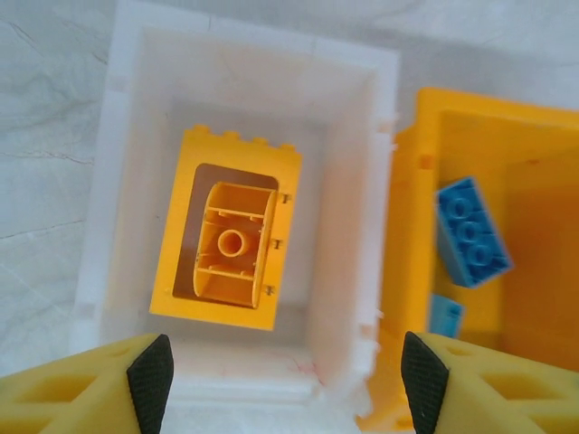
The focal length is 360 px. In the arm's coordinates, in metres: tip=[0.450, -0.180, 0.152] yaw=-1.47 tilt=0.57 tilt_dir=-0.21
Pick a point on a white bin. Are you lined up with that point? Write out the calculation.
White bin: pixel (105, 208)
Spot straight below the gripper: (251, 301)
Error right in the picture ≈ -0.061 m
Error up in the picture ≈ 0.043 m
Picture right, in the arm's axes = (cos(yaw), sin(yaw)) = (cos(-1.47), sin(-1.47)) = (0.101, -0.995)
Picture up, in the arm's axes = (-sin(yaw), cos(yaw)) = (0.995, 0.101)
Move = error right × picture right + error up × picture up = -0.061 × (0.101, -0.995) + 0.043 × (0.995, 0.101) = (0.037, 0.065) m
Target = tip + move = (0.450, -0.180) + (0.037, 0.065) = (0.487, -0.115) m
Distance to move = √(0.037² + 0.065²) = 0.075 m
Lined up (within 0.02 m)? 0.075 ≥ 0.02, so no
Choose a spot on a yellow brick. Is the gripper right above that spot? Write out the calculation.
Yellow brick: pixel (233, 244)
Spot straight below the gripper: (251, 301)
Error right in the picture ≈ -0.009 m
Error up in the picture ≈ 0.029 m
Picture right, in the arm's axes = (cos(yaw), sin(yaw)) = (cos(-1.47), sin(-1.47)) = (0.101, -0.995)
Picture up, in the arm's axes = (-sin(yaw), cos(yaw)) = (0.995, 0.101)
Move = error right × picture right + error up × picture up = -0.009 × (0.101, -0.995) + 0.029 × (0.995, 0.101) = (0.028, 0.012) m
Target = tip + move = (0.450, -0.180) + (0.028, 0.012) = (0.478, -0.168) m
Distance to move = √(0.028² + 0.012²) = 0.030 m
Lined up (within 0.02 m)? 0.030 ≥ 0.02, so no
